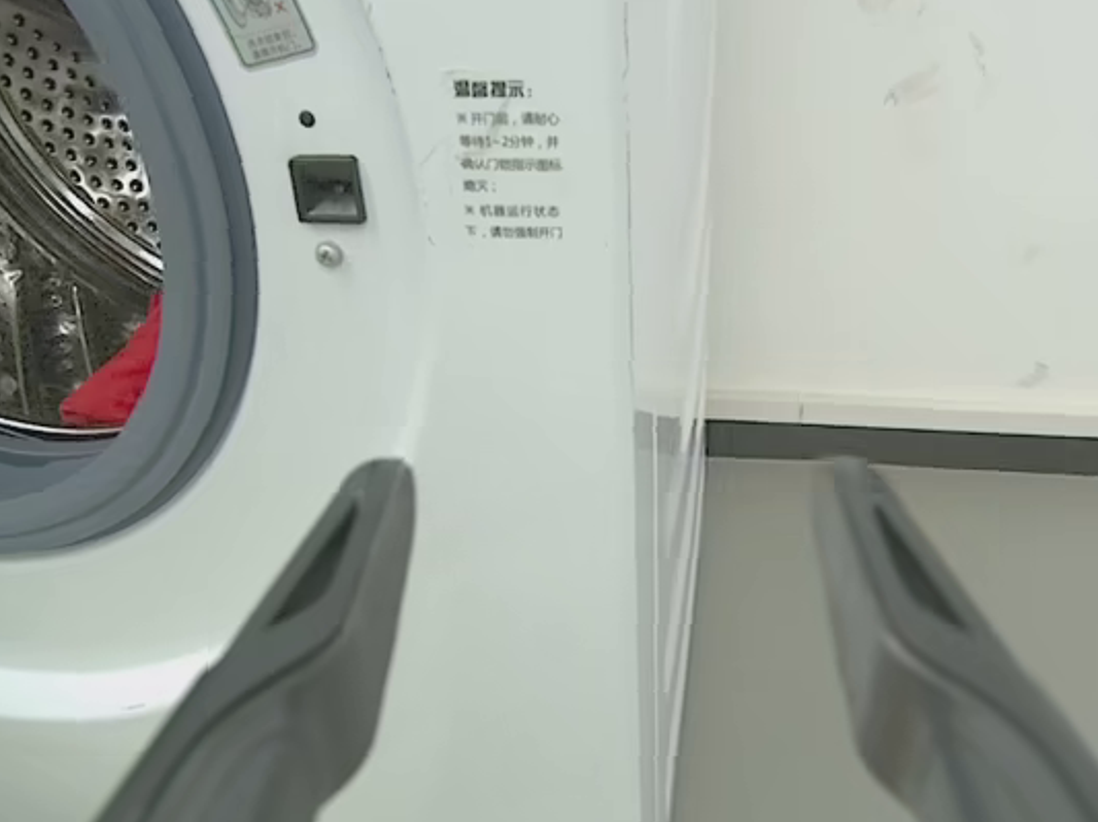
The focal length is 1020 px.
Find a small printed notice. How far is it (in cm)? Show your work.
Location: (507, 172)
Edges: (506, 77), (513, 246)
Apparent span = √((513 - 506)² + (246 - 77)²) = 169 px
Real span ≈ 4.8 cm
Distance from the camera = focal length × real span / apparent span = 1020 × 4.8 / 169 = 29.0 cm
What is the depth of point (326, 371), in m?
0.368
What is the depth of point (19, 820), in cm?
52.8
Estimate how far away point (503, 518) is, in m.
0.366
